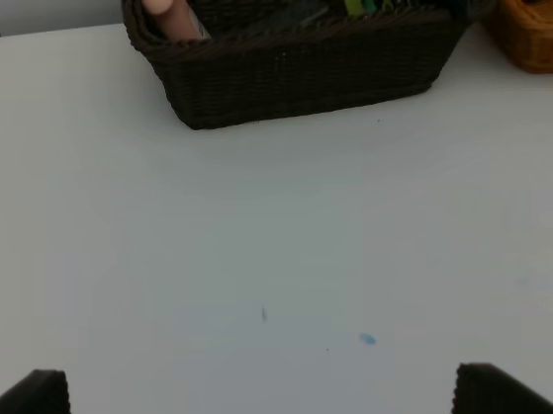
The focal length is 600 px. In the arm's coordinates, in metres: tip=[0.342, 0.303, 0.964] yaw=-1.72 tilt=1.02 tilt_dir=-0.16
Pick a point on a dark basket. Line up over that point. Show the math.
Dark basket: pixel (306, 75)
Going straight down, the gripper lands: below the picture
Gap right in the picture: about 0.056 m
Gap up in the picture: about 0.358 m
Picture right, in the arm's axes = (cos(yaw), sin(yaw)) = (cos(-1.72), sin(-1.72)) = (-0.149, -0.989)
Picture up, in the arm's axes = (-sin(yaw), cos(yaw)) = (0.989, -0.149)
Move = gap right * picture right + gap up * picture up = 0.056 * (-0.149, -0.989) + 0.358 * (0.989, -0.149) = (0.346, -0.109) m
Target = tip + move = (0.342, 0.303) + (0.346, -0.109) = (0.688, 0.194) m
Length of the move = sqrt(0.346^2 + (-0.109)^2) = 0.363 m
Lined up before moving (within 0.02 m)? 0.363 >= 0.02, so no
